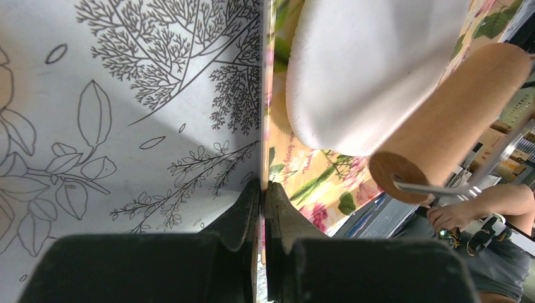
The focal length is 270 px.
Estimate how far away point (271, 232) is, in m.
0.08
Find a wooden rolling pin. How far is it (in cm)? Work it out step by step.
Position in the image: (418, 156)
Opposite edges: (430, 97), (475, 142)
Span in pixels = sqrt((475 - 430)**2 + (142 - 97)**2) = 64 px
Real span ~ 2.8 cm
Distance from the camera = focal length * real span / span in pixels = 270 * 2.8 / 64 = 11.8 cm
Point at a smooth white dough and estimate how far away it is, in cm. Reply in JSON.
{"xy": [372, 47], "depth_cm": 11.8}
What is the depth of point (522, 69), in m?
0.14
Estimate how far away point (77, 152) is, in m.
0.08
